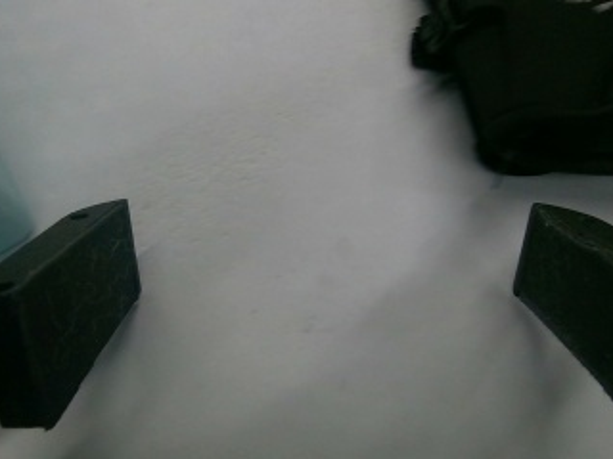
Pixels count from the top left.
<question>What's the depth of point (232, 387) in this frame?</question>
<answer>About 3.6 inches.</answer>
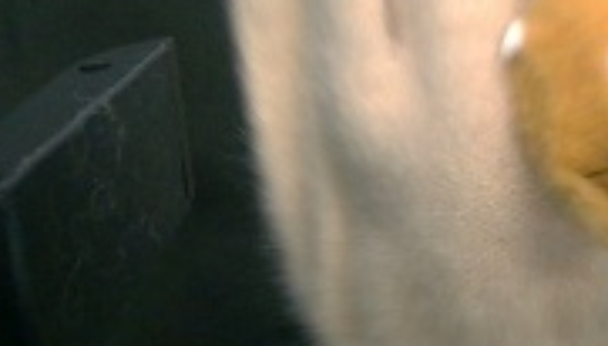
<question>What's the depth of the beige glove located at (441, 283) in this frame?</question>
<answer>About 4.8 inches.</answer>
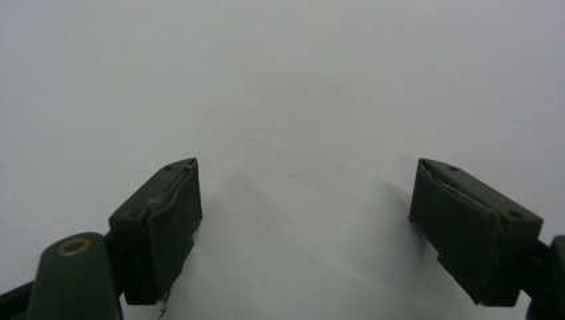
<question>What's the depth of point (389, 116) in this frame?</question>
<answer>About 5.0 inches.</answer>
